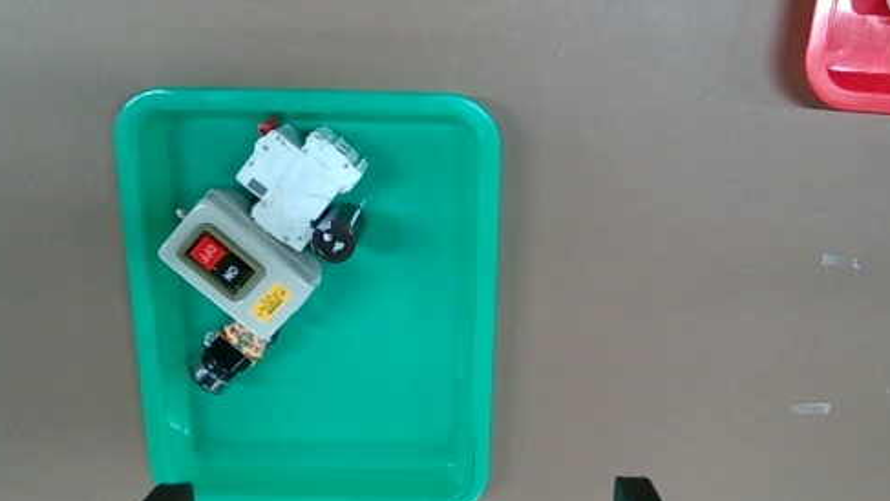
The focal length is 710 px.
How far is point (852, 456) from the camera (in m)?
0.587
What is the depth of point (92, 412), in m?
0.571
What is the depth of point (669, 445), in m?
0.583
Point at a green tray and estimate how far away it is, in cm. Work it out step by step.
Pixel: (364, 410)
Endpoints: (132, 299), (493, 304)
Span in pixels = sqrt((493 - 132)**2 + (304 - 299)**2) = 361 px
Actual span ~ 26.1 cm
Distance = focal length * actual span / span in pixels = 710 * 26.1 / 361 = 51.3 cm
